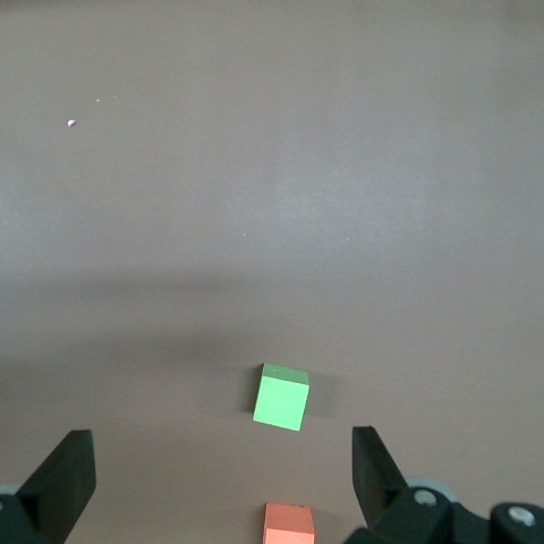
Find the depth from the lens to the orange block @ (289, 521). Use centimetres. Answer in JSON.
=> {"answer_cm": 58.1}
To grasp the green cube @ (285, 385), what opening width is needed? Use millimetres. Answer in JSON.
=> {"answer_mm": 59}
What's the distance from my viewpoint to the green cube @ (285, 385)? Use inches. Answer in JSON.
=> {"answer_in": 21.4}
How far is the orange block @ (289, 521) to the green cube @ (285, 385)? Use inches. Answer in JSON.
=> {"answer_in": 7.7}
